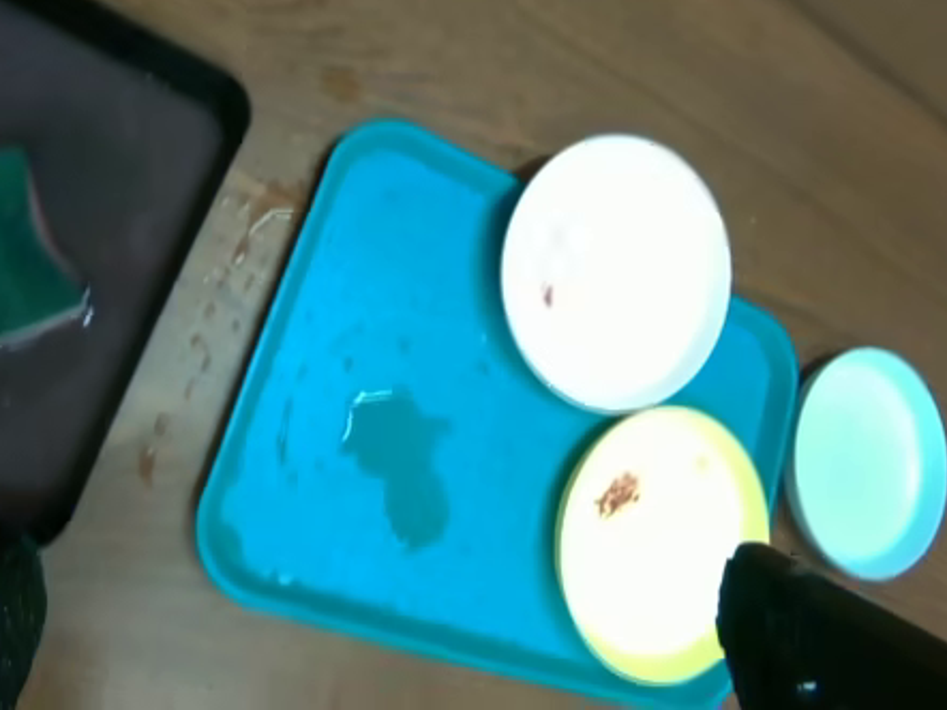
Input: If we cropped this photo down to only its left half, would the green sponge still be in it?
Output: Yes
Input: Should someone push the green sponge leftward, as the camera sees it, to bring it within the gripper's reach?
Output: No
